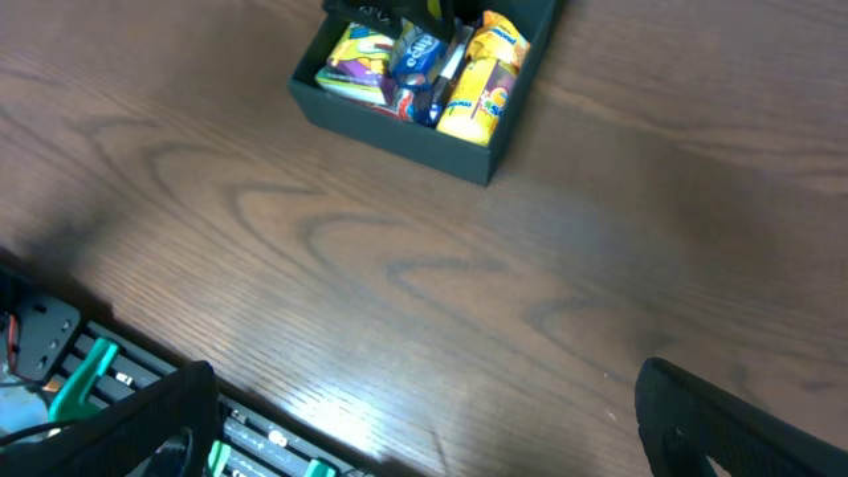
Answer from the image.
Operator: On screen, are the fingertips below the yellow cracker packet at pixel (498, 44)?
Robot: Yes
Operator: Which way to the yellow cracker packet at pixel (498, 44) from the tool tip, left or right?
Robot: Right
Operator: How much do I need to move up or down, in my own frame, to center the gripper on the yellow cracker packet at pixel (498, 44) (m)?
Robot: Up: 0.068 meters
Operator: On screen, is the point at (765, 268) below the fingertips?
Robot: No
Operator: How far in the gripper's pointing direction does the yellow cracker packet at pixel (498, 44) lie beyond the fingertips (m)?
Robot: Roughly 0.386 meters
